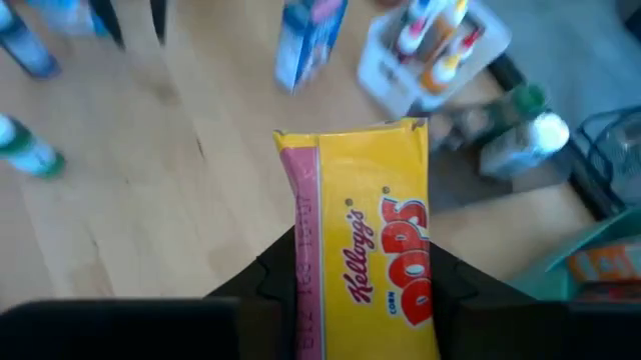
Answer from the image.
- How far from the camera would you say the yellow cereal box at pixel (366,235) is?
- The depth is 0.07 meters.
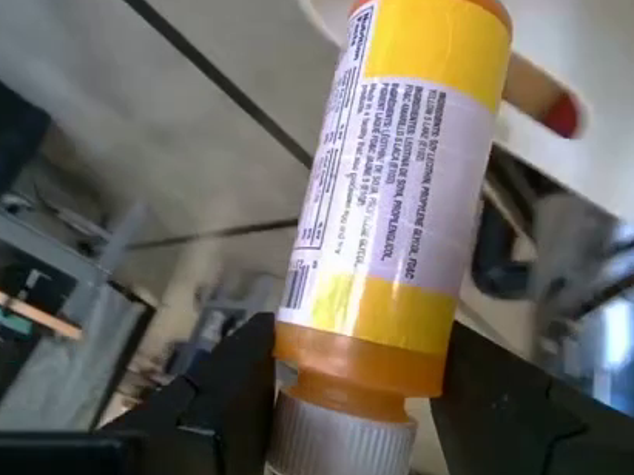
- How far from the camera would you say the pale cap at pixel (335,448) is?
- The depth is 0.08 meters.
